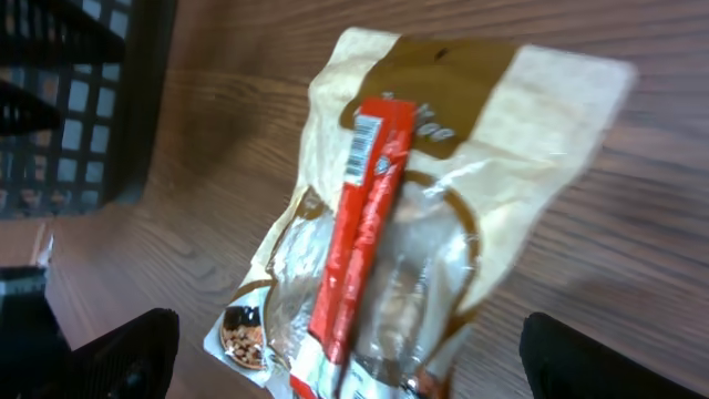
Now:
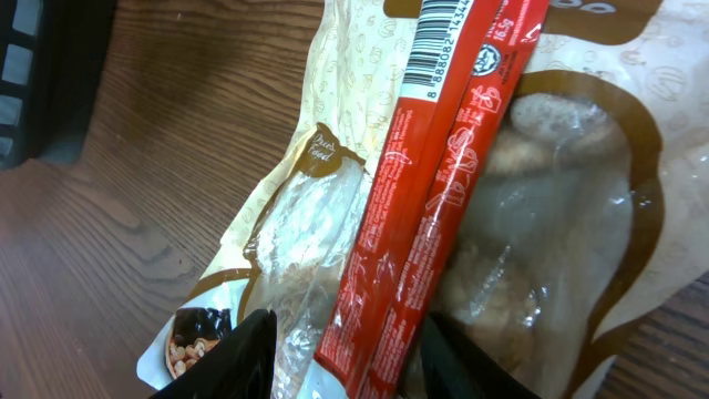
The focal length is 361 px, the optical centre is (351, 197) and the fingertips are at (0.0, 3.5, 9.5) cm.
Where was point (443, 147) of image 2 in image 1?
[362, 212]
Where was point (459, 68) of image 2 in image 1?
[370, 167]
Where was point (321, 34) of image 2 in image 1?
[308, 127]
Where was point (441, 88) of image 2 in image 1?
[363, 177]
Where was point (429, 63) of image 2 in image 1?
[357, 163]
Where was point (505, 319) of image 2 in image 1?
[401, 304]
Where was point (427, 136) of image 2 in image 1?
[355, 205]
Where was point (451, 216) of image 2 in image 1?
[368, 249]
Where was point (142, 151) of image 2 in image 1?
[190, 196]
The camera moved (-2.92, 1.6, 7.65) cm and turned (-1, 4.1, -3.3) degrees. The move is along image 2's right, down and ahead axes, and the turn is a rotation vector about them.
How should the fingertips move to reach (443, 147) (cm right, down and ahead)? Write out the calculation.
Match in image 1: (362, 212)
Lens distortion: small
Without the rotation = (362, 212) rotated by (1, -4.1, 3.3) degrees = (335, 206)
Parallax in x = 335 - 443 = -108 px
Pixels from centre = 335 - 351 = -16 px
Depth = (focal length · move right - pixels from centre · move ahead) / parallax = (361 · (-2.92) - (-16) · 7.65) / (-108) = (-1054.12 - (-122.4)) / (-108) = -931.72 / (-108) = 8.6 cm
Right of the camera = (x - centre x) · depth / focal length = (443 - 351) · 8.6 / 361 = 2.2 cm
Down from the camera = (y - centre y) · depth / focal length = (147 - 197) · 8.6 / 361 = -1.2 cm
From the fingertips = (right, down, depth) - fingertips = (2.2, -1.2, 8.6) - (0.0, 3.5, 9.5) = (2.2, -4.7, -0.9) cm
If I closed now, would that point be between the fingertips? no
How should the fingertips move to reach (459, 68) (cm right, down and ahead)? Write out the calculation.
Match in image 1: (370, 167)
Lens distortion: small
Without the rotation = (370, 167) rotated by (1, -4.1, 3.3) degrees = (346, 161)
Parallax in x = 346 - 459 = -113 px
Pixels from centre = 346 - 351 = -5 px
Depth = (focal length · move right - pixels from centre · move ahead) / parallax = (361 · (-2.92) - (-5) · 7.65) / (-113) = (-1054.12 - (-38.25)) / (-113) = -1015.87 / (-113) = 9.0 cm
Right of the camera = (x - centre x) · depth / focal length = (459 - 351) · 9.0 / 361 = 2.7 cm
Down from the camera = (y - centre y) · depth / focal length = (68 - 197) · 9.0 / 361 = -3.2 cm
From the fingertips = (right, down, depth) - fingertips = (2.7, -3.2, 9.0) - (0.0, 3.5, 9.5) = (2.7, -6.7, -0.5) cm
If I closed now, would that point be between the fingertips? no
